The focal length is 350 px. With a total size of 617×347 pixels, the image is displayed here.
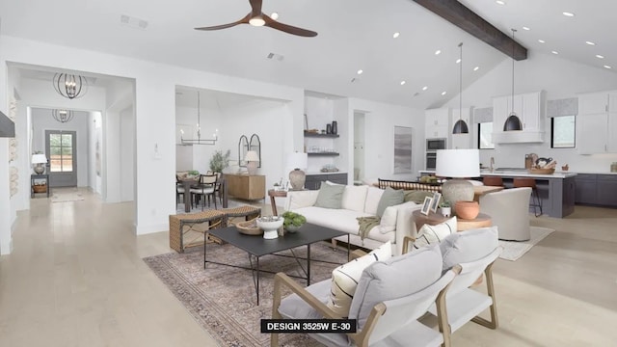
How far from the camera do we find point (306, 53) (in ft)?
21.2

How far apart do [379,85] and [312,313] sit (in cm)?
750

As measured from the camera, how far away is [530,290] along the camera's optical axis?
10.8 ft

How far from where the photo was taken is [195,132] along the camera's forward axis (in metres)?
10.2

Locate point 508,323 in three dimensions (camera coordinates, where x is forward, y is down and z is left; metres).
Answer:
(2.68, 1.16, -1.55)

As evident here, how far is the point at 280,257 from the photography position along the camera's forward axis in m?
4.26

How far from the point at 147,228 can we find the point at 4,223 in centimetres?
177

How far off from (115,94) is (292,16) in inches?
200

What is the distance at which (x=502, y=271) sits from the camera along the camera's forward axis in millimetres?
3822

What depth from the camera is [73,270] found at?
152 inches

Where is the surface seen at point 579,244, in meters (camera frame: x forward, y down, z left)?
(4.89, 1.00, -3.83)

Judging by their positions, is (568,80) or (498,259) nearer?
(498,259)

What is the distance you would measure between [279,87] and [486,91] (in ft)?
20.7

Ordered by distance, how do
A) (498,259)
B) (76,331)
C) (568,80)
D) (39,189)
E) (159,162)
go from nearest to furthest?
(76,331) → (498,259) → (159,162) → (568,80) → (39,189)

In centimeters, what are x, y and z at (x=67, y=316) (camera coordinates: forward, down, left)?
(278, 115, 193)

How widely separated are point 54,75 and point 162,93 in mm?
3816

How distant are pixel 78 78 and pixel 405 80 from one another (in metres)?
8.13

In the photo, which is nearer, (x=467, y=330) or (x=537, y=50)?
(x=467, y=330)

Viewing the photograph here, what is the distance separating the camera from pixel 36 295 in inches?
125

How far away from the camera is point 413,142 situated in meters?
10.8

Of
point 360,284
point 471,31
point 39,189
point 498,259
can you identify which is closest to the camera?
point 360,284

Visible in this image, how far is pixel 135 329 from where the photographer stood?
2584 mm
